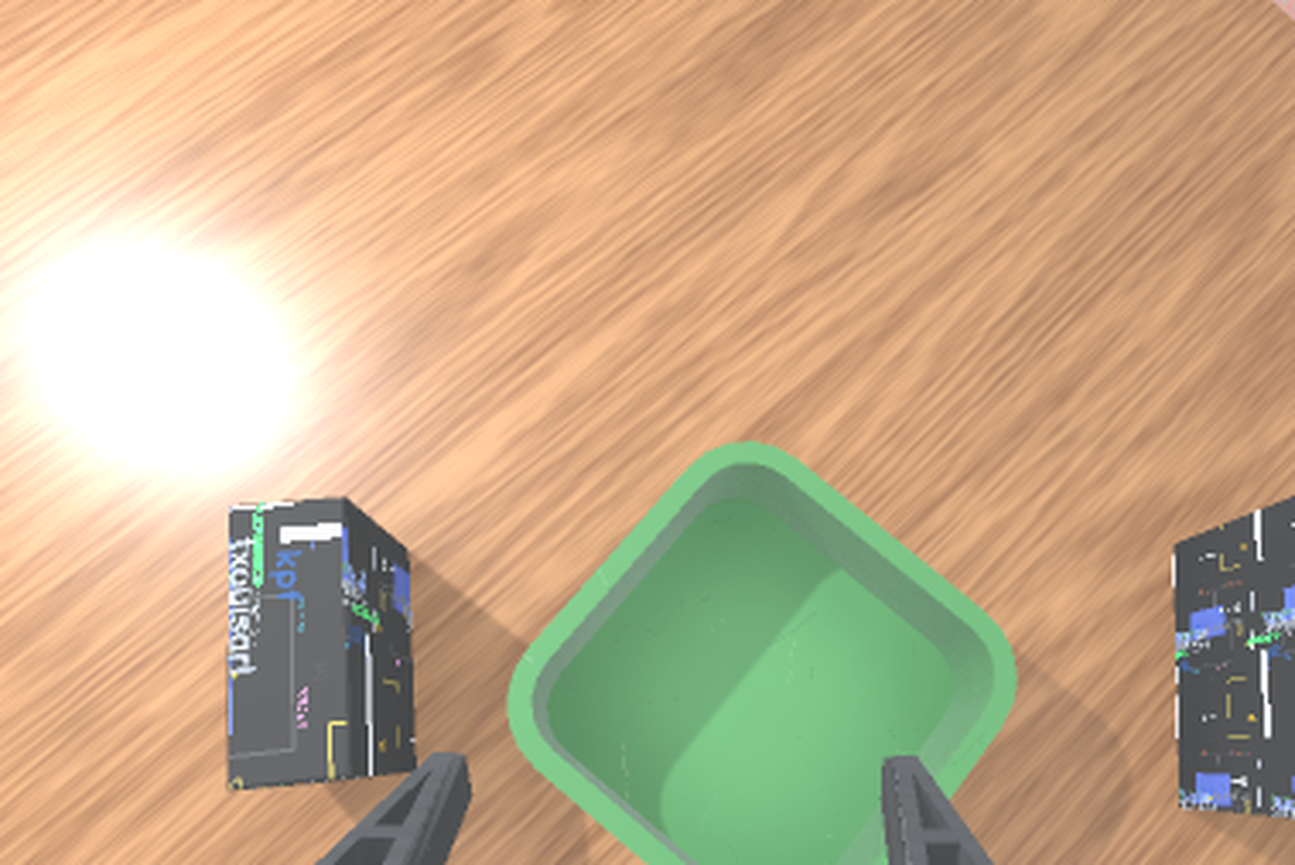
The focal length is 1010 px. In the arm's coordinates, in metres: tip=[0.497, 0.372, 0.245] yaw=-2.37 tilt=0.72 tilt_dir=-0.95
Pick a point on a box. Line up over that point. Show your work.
Box: at (316, 647)
Going straight down, the gripper lands at: (662, 763)
Gap right in the picture ≈ -0.094 m
Gap up in the picture ≈ 0.030 m
Picture right, in the arm's axes = (cos(yaw), sin(yaw)) = (cos(-2.37), sin(-2.37)) = (-0.717, -0.697)
Picture up, in the arm's axes = (-sin(yaw), cos(yaw)) = (0.697, -0.717)
Move = gap right · picture right + gap up · picture up = -0.094 · (-0.717, -0.697) + 0.030 · (0.697, -0.717) = (0.088, 0.044) m
Goal = tip + move = (0.497, 0.372) + (0.088, 0.044) = (0.585, 0.416) m
Length of the move = √(0.088² + 0.044²) = 0.098 m
Lined up already (within 0.02 m)? 0.098 ≥ 0.02, so no
